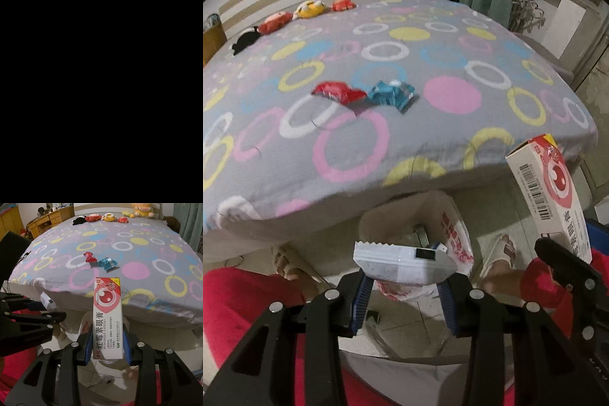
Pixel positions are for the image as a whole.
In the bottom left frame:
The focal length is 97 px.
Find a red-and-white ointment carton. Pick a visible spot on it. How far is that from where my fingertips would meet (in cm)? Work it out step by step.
Where the fingertips would meet: at (109, 329), depth ~ 12.9 cm
Red-and-white ointment carton: at (107, 318), depth ~ 10.5 cm
Ahead = object depth - fingertip depth = 10.5 - 12.9 = -2.4 cm
Right of the fingertips ~ -0.2 cm
Down from the fingertips ~ -2.0 cm
Straight-line distance = sqrt(ahead**2 + right**2 + down**2) = sqrt((-2.4)**2 + (-0.2)**2 + (-2.0)**2) = 3.1 cm
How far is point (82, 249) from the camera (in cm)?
41.6
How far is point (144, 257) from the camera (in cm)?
35.7
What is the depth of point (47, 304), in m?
0.130
